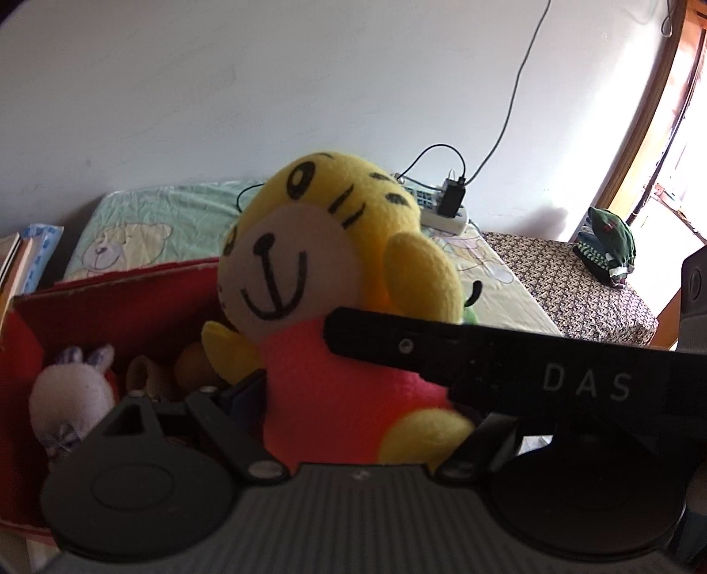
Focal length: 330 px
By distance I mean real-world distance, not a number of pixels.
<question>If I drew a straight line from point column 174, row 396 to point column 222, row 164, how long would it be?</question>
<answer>0.485 m.</answer>
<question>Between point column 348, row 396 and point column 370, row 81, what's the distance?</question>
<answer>0.645 m.</answer>
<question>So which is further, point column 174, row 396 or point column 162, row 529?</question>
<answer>Point column 174, row 396.</answer>
